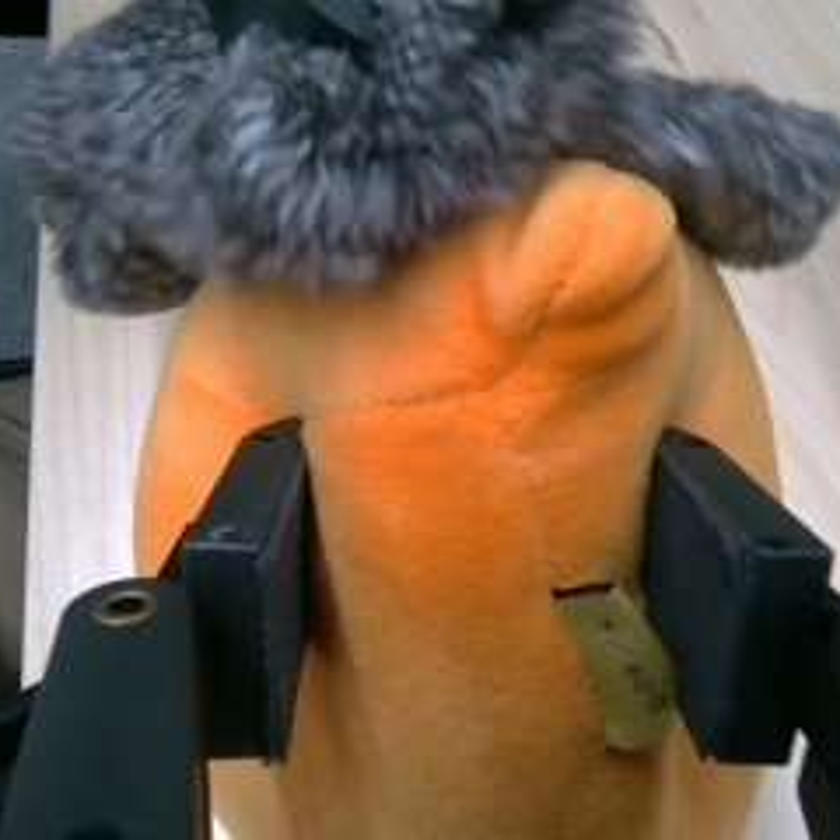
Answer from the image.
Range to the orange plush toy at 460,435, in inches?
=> It's roughly 3.7 in from the lens.
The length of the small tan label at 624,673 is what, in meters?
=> I'd say 0.019 m.
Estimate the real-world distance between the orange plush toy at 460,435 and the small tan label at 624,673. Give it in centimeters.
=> My estimate is 3.3 cm.
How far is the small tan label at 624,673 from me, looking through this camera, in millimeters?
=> 83 mm from the camera.
